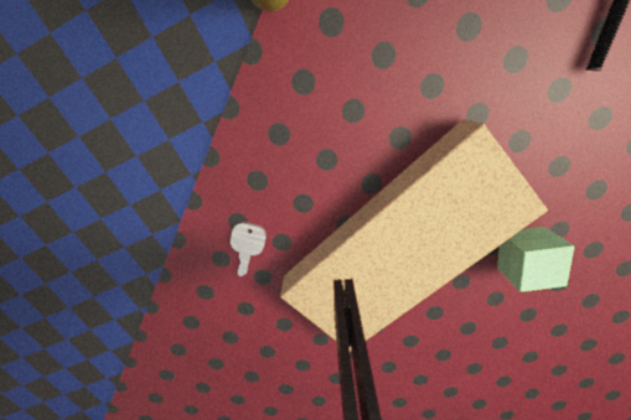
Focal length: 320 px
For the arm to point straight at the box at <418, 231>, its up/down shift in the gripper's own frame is 1.4 centimetres up.
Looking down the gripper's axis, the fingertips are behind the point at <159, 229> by 8.0 centimetres.
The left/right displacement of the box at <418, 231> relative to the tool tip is 5.0 centimetres to the right.
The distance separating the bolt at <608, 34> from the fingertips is 19.8 centimetres.
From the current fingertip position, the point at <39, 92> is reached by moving 17.8 centimetres to the left, 9.3 centimetres up and 8.2 centimetres forward.
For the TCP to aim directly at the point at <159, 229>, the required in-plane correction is 12.5 centimetres to the left and 0.2 centimetres up.
